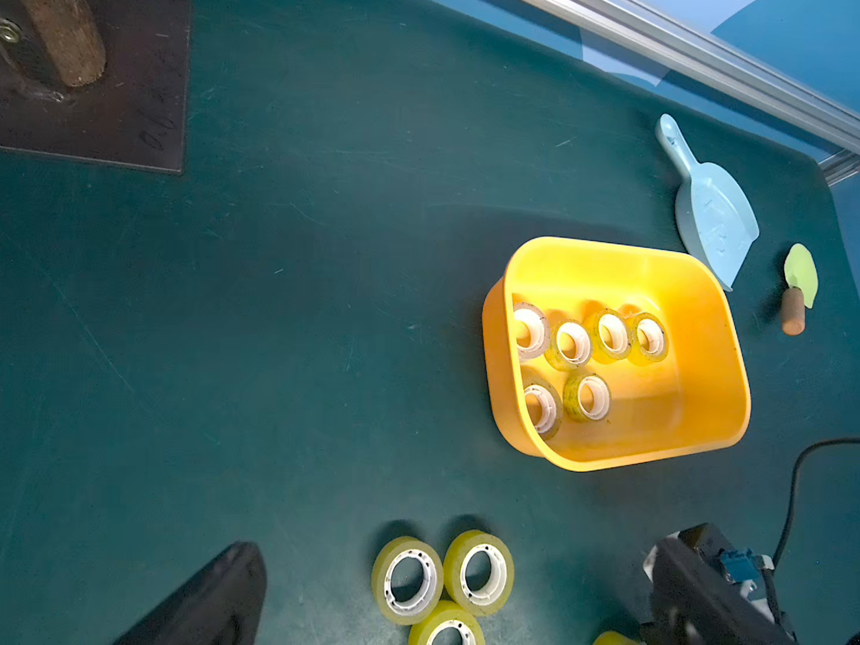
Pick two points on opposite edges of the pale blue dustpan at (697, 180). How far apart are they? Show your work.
Real size ~ 19.9 cm
Edge pixels: (667, 114), (738, 271)
Size in the image = sqrt((738 - 667)**2 + (271 - 114)**2) = 172 px
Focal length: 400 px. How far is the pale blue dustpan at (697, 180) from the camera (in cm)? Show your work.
Distance = focal length * real size / size in the image = 400 * 19.9 / 172 = 46.3 cm
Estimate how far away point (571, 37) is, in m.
0.455
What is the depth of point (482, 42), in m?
0.417
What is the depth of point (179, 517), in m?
0.228
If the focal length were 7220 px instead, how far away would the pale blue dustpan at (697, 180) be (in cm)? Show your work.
Distance = focal length * real size / size in the image = 7220 * 19.9 / 172 = 835.3 cm
